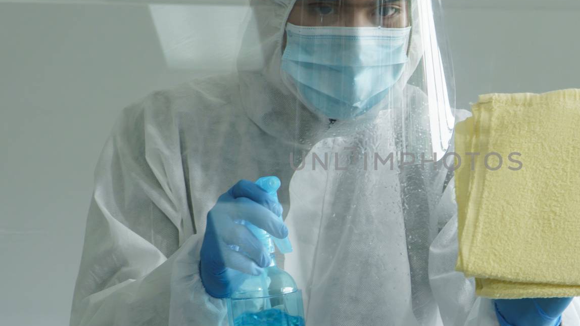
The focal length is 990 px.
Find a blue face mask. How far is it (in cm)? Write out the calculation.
Location: (343, 65)
Opposite edges: (282, 69), (406, 62)
Size in the image = √((406 − 282)² + (69 − 62)²) = 124 px
Physical size ≈ 14.6 cm
Distance = focal length × physical size / size in the image = 990 × 14.6 / 124 = 116.6 cm
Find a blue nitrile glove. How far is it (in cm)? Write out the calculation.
Location: (236, 238)
Opposite edges: (211, 295), (266, 178)
Size in the image = √((266 − 211)² + (295 − 178)²) = 129 px
Physical size ≈ 14.5 cm
Distance = focal length × physical size / size in the image = 990 × 14.5 / 129 = 111.3 cm
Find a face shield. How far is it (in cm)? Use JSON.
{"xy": [348, 45], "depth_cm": 114.9}
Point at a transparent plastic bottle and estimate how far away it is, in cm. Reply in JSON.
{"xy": [268, 312], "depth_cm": 114.8}
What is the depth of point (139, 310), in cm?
114.8
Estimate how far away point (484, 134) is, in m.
1.158
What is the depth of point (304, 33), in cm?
116.2
